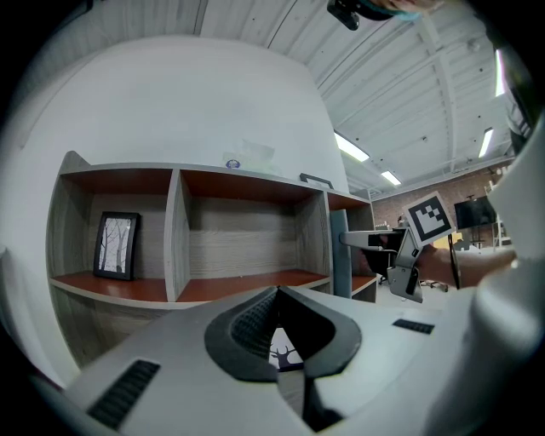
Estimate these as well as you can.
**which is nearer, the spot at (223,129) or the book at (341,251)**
book at (341,251)

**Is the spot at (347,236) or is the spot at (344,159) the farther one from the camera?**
spot at (344,159)

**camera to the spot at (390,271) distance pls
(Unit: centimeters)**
17.2

